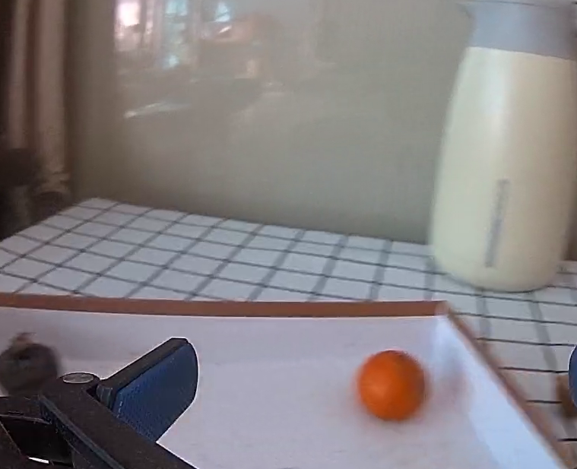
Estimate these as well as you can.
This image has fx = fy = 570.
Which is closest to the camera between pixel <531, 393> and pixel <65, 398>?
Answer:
Pixel <65, 398>
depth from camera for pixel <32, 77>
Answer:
68.0cm
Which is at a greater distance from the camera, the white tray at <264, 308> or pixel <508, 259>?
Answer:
Pixel <508, 259>
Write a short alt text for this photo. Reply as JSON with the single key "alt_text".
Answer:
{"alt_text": "A robot gripper over a white tray holding a round orange object, with a cream jug behind on a checked tabletop"}
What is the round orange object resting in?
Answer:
A white tray with a brown rim
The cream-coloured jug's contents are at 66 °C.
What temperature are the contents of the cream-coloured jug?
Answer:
66 °C
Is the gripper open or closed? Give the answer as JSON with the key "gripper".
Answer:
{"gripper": "open"}
